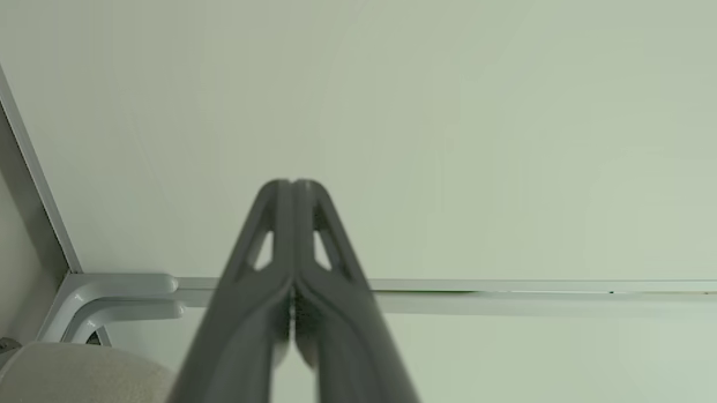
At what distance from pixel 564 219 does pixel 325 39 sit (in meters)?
0.434

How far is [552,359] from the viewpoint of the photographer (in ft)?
3.408

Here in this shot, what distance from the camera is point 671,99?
2.363 feet

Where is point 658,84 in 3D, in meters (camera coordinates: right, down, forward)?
(0.352, -0.140, 0.707)

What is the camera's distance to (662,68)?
69.3 centimetres

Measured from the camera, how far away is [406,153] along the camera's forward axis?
76.1 centimetres

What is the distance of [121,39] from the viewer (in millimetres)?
634

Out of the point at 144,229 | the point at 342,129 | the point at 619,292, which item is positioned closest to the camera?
the point at 342,129

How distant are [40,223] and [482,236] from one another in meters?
0.709

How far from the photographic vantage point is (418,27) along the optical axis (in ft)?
2.132

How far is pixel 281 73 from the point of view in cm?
67.7

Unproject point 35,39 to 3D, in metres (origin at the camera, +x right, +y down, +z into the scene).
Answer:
(-0.391, -0.197, 0.624)

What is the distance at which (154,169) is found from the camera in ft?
2.476

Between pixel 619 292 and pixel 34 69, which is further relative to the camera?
pixel 619 292

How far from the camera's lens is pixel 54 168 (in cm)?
74.3

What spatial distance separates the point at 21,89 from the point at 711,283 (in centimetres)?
103.6

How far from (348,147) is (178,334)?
470mm

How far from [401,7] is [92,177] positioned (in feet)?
1.573

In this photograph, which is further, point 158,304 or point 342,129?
point 158,304

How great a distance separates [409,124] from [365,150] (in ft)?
0.222

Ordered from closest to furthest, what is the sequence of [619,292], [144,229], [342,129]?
[342,129] < [144,229] < [619,292]

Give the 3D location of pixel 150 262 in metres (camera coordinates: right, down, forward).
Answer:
(-0.329, 0.098, 0.866)

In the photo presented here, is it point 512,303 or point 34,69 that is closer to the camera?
point 34,69
